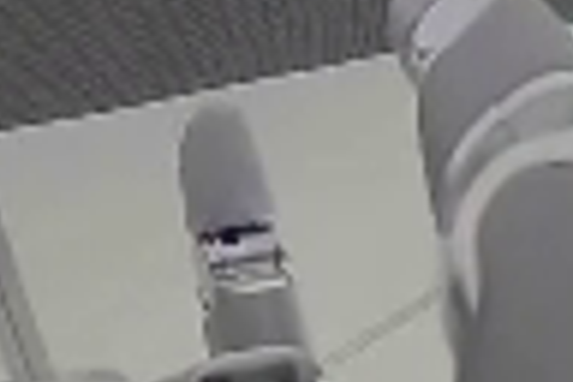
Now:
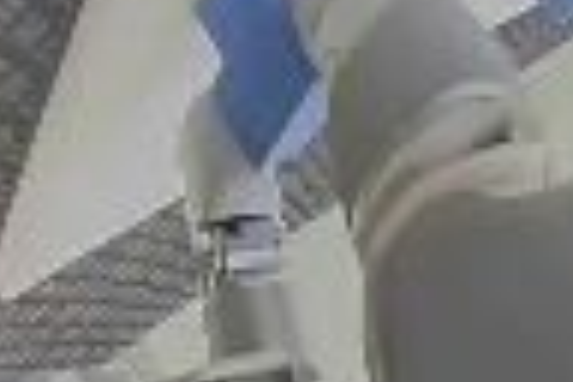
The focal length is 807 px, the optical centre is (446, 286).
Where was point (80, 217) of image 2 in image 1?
out of view
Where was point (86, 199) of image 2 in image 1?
out of view
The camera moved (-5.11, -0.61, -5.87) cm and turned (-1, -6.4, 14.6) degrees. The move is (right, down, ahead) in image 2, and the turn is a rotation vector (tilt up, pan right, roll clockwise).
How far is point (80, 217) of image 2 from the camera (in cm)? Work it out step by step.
Match in image 1: out of view, so can't triangulate
Depth ≈ 17.0 cm
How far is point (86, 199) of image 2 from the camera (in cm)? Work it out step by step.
Match in image 1: out of view, so can't triangulate
Depth ≈ 16.3 cm
